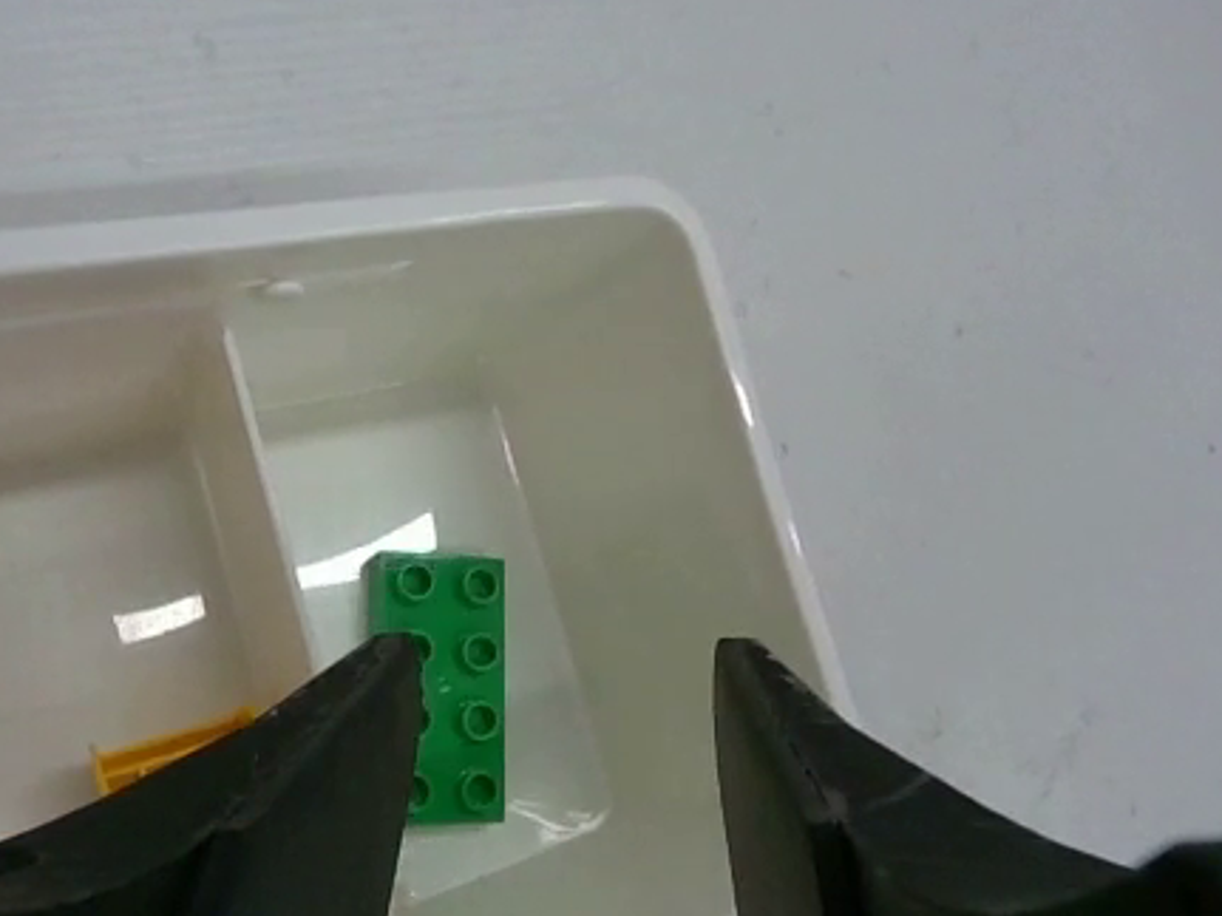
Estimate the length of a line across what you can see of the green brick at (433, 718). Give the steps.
Real span ~ 6.3 cm
Endpoints: (433, 554), (433, 823)
Span in the image = 823 - 554 = 269 px
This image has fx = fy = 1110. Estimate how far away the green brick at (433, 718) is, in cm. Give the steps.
Depth = focal length * real span / span in the image = 1110 * 6.3 / 269 = 26.0 cm
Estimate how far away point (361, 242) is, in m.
0.19
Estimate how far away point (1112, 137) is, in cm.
42.8
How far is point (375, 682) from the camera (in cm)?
12.4
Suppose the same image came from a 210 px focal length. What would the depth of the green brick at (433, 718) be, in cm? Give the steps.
Depth = focal length * real span / span in the image = 210 * 6.3 / 269 = 4.9 cm
